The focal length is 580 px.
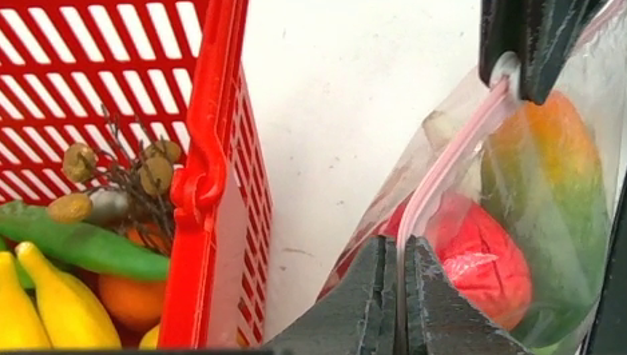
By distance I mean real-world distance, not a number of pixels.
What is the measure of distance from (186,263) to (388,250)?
0.114 meters

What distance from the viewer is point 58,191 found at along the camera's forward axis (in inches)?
19.72

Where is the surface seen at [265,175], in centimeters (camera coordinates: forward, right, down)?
(43.5, -3.3, -0.1)

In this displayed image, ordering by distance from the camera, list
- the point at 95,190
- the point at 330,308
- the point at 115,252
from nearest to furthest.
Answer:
the point at 330,308 < the point at 115,252 < the point at 95,190

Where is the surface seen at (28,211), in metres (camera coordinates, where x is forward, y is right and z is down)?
(0.474, -0.211, 0.026)

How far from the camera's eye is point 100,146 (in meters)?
0.447

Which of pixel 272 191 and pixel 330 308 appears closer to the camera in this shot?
pixel 330 308

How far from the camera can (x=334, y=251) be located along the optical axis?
47.2 centimetres

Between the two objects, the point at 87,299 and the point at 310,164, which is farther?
the point at 310,164

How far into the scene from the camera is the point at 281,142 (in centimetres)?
53.0

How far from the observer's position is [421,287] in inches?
4.07

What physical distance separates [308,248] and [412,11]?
0.274 meters

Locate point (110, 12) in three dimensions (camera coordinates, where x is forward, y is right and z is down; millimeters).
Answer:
(337, -109, -90)

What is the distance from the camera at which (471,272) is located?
18.5 cm

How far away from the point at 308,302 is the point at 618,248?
251 millimetres

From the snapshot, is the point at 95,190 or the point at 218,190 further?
the point at 95,190

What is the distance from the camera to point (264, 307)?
0.442 meters

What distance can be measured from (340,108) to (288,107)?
1.90 inches

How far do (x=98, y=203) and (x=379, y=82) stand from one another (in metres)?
0.264

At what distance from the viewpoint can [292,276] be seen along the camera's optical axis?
1.532 ft

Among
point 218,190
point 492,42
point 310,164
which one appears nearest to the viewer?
point 492,42

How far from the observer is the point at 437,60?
21.68 inches

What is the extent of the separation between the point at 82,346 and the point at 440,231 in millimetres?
286
